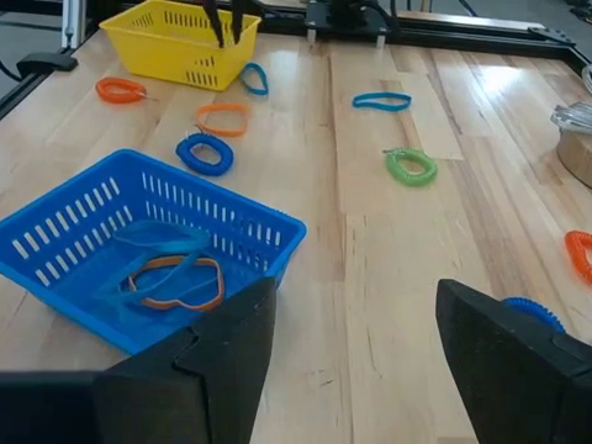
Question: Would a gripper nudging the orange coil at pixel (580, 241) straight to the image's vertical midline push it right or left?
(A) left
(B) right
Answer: (A) left

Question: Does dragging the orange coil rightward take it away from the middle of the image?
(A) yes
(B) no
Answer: (A) yes

